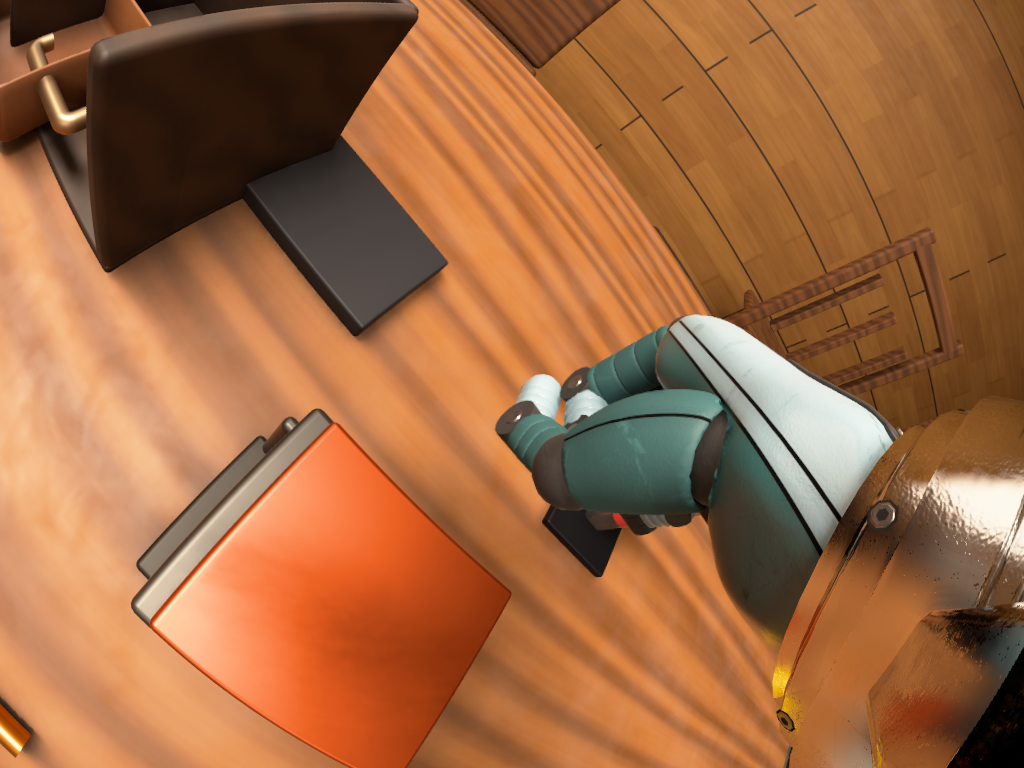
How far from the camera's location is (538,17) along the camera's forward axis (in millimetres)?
1011

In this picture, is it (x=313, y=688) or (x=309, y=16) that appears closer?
(x=313, y=688)

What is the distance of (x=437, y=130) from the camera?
0.359 metres

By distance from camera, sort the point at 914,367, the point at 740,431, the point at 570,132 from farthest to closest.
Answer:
the point at 914,367 > the point at 570,132 > the point at 740,431

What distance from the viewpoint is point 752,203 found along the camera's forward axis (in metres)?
1.805

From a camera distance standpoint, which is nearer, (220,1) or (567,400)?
(567,400)

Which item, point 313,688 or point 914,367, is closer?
point 313,688

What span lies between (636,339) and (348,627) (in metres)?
0.414

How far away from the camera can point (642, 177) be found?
1.996 metres

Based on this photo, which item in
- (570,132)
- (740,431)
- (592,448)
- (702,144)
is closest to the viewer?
(740,431)

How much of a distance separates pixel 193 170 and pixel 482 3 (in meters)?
1.396

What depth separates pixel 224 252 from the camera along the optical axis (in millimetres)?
206

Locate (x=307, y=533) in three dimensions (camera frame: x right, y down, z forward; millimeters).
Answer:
(-56, 41, 109)

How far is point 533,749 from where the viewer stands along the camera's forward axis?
226 mm

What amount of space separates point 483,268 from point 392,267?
0.305ft

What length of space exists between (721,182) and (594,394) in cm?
217.4

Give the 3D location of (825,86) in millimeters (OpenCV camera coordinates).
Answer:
(1357, -1288, 1292)

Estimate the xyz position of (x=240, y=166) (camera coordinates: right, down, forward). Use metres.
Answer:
(-0.145, -0.116, 0.189)

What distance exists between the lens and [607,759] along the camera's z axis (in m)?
0.258

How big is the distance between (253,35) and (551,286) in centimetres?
31.1

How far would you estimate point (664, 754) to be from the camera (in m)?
0.298

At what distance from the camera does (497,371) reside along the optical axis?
1.031 ft

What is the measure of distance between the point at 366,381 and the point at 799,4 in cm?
223.3
